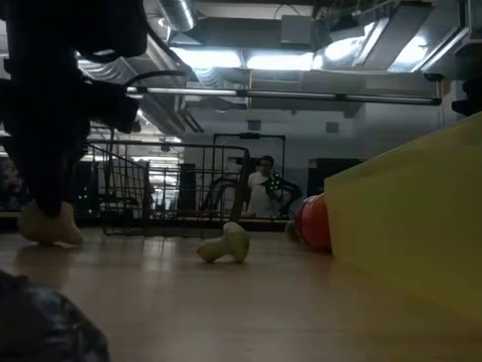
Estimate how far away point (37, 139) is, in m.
0.28
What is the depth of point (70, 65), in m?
0.32
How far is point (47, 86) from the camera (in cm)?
30.8
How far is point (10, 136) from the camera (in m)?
0.27
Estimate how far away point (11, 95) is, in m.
0.24
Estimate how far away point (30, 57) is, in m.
0.30
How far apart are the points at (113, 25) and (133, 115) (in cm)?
8.9
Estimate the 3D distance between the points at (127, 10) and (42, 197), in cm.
18.8
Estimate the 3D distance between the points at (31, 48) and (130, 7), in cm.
9.8
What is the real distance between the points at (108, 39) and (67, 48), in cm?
5.6
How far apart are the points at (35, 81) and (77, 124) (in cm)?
8.5
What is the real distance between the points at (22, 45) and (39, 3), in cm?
4.4
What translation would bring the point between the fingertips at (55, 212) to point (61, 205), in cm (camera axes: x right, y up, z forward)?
-1.0, 0.5, 2.4
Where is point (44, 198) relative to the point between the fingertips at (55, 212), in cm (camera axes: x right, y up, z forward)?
1.1, 1.6, -3.2
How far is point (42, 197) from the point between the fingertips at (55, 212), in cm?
3.8
